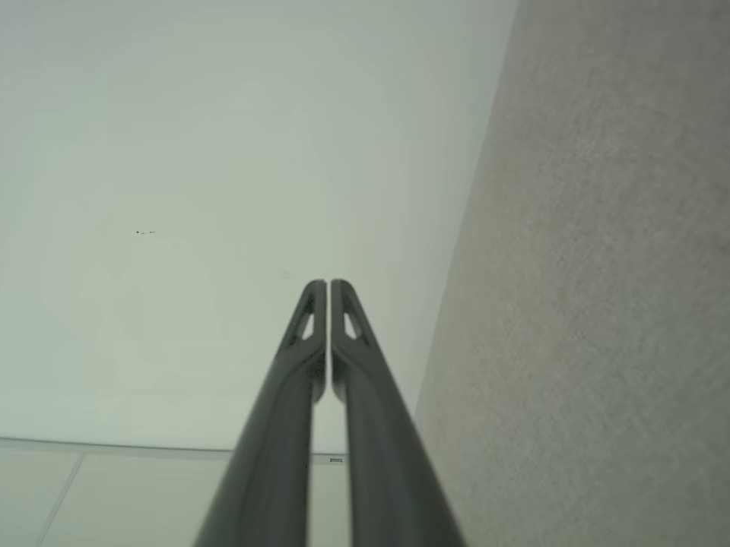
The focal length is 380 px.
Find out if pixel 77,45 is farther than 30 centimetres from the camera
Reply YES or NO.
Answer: YES
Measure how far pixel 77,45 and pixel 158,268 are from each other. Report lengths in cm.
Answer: roughly 33.5 centimetres
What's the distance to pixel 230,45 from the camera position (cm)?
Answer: I'd estimate 46.0 centimetres.
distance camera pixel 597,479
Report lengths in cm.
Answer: I'd estimate 19.4 centimetres.
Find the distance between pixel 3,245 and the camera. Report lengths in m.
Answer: Pixel 3,245 sits about 0.540 metres away.
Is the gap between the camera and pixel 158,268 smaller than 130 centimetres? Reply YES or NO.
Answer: YES
